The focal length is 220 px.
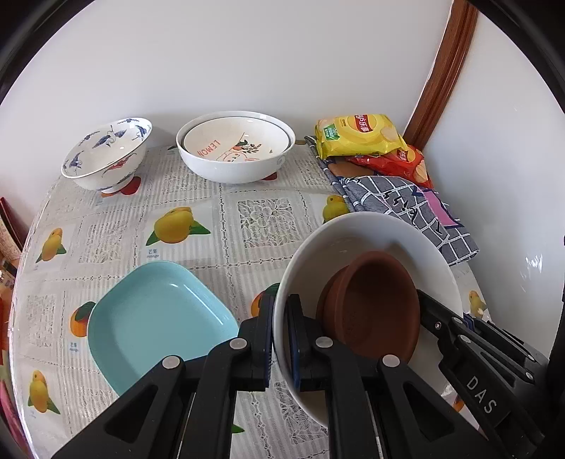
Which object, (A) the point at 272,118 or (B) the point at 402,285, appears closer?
(B) the point at 402,285

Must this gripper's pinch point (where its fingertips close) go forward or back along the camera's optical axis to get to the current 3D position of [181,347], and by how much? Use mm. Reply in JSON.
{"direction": "forward", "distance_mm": 54}

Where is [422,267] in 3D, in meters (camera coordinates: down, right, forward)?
(0.015, 0.097, 0.124)

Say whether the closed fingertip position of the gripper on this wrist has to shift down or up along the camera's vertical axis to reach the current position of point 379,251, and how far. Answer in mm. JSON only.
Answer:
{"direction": "up", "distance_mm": 31}

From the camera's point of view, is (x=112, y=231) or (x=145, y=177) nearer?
(x=112, y=231)

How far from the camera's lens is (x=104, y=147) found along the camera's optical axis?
0.290 metres

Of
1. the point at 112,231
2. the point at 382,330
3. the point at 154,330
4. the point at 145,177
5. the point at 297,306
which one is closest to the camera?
the point at 297,306

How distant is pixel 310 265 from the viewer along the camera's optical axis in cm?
11.4

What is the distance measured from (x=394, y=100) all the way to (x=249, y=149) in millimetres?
430

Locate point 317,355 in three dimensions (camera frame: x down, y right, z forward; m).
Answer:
(0.041, 0.014, 0.073)

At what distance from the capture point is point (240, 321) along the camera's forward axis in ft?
0.726

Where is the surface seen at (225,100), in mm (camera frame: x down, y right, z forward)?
(-294, -108, 357)

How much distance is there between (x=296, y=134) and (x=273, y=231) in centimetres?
30.6

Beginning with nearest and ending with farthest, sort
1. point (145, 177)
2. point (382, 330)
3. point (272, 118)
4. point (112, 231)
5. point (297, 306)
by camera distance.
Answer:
point (297, 306)
point (382, 330)
point (112, 231)
point (145, 177)
point (272, 118)

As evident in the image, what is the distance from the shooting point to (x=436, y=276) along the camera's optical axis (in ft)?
0.383

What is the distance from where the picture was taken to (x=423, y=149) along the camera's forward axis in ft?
1.681

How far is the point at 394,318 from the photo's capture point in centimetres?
11.8

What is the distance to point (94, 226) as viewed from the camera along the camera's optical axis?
24.6 centimetres

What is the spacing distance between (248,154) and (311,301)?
0.326m

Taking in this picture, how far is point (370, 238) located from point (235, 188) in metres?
0.256

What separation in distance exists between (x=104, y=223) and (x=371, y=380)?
1.200ft

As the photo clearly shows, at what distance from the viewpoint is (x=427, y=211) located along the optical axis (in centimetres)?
33.8

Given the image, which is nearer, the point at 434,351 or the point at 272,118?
the point at 434,351

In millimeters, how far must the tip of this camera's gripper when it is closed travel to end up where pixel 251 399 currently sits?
129

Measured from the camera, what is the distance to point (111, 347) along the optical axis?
0.509 ft

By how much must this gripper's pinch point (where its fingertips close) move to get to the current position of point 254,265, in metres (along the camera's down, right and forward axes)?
(-0.011, -0.029, 0.132)

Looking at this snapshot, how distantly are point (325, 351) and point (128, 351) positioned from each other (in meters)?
0.207
